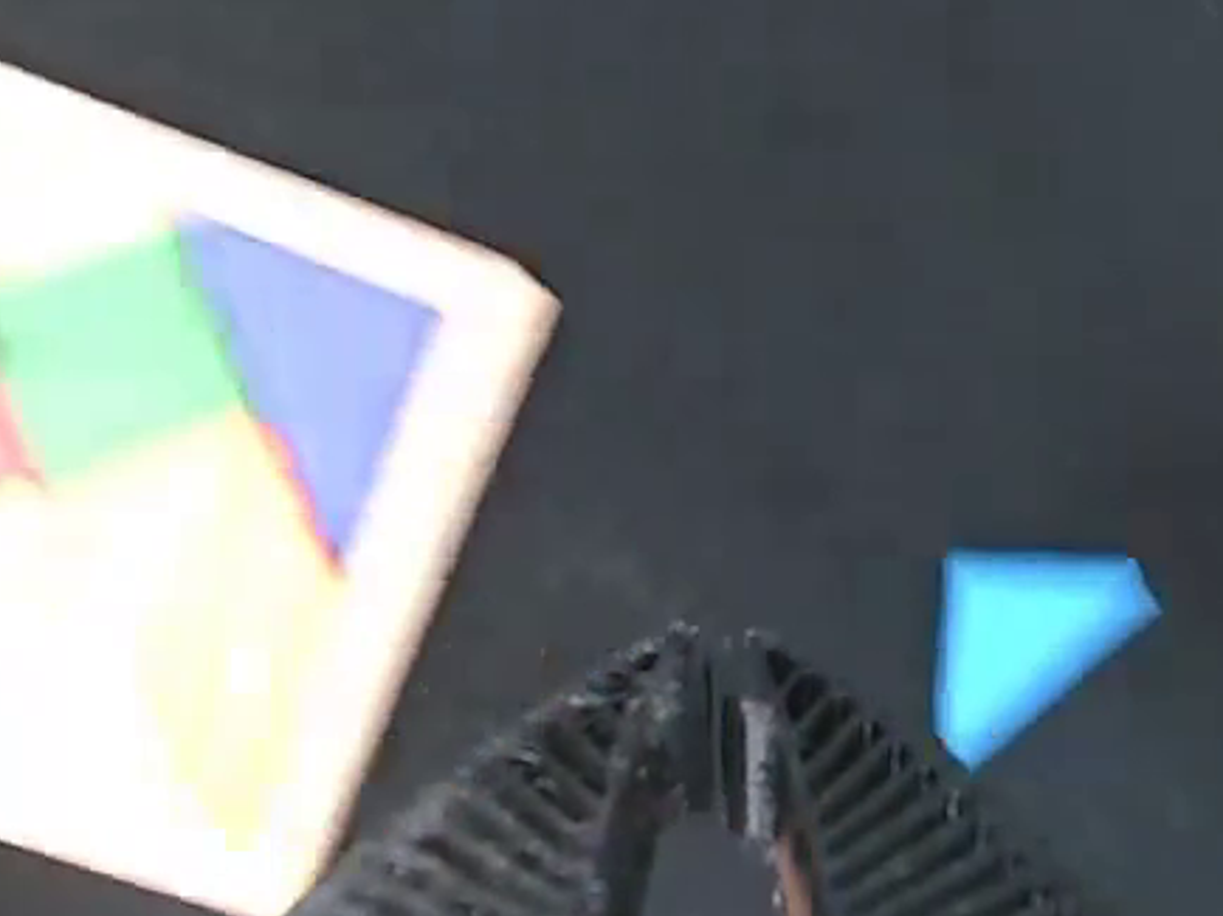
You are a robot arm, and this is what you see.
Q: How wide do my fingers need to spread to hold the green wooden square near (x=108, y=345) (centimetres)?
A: The span of the green wooden square near (x=108, y=345) from edge to edge is 3.4 cm.
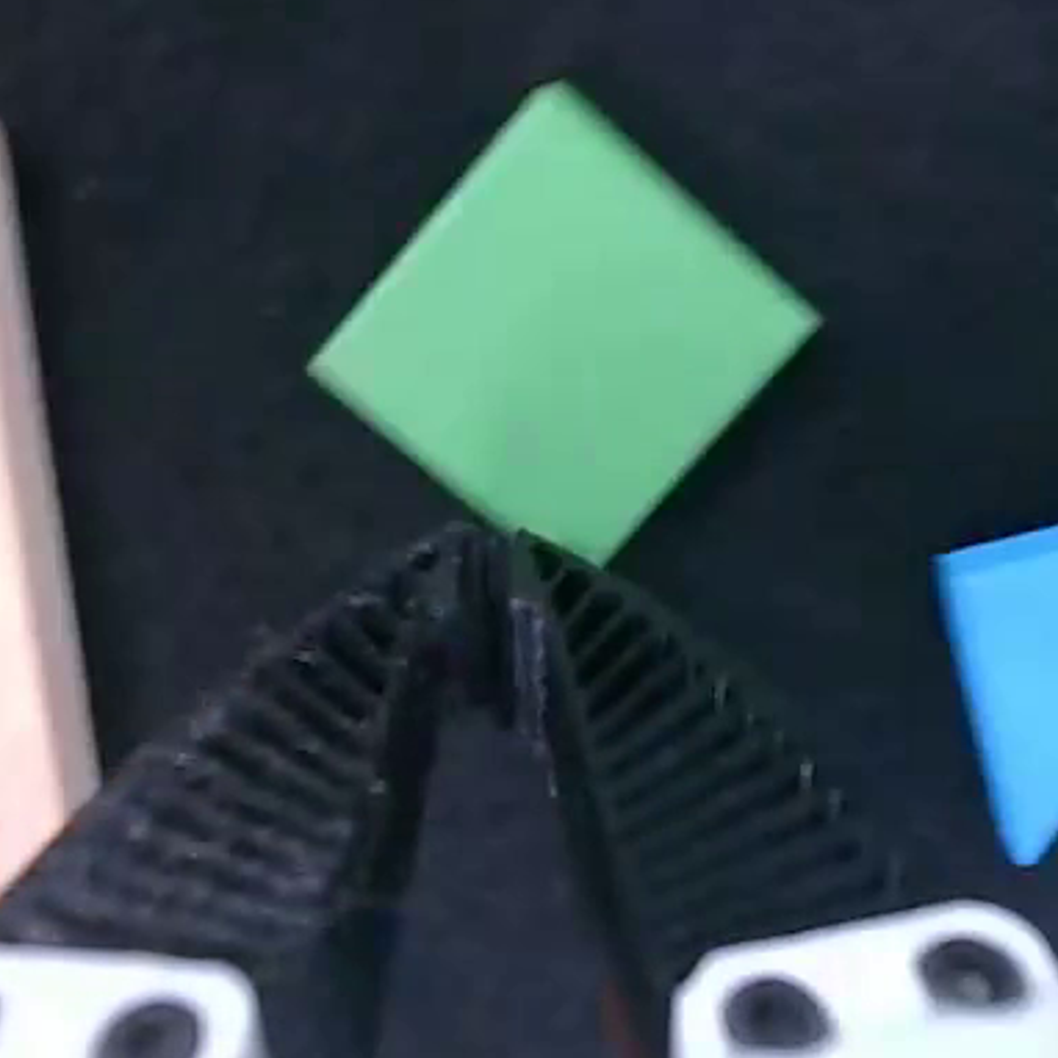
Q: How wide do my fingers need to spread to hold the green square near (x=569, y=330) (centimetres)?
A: The span of the green square near (x=569, y=330) from edge to edge is 3.5 cm.
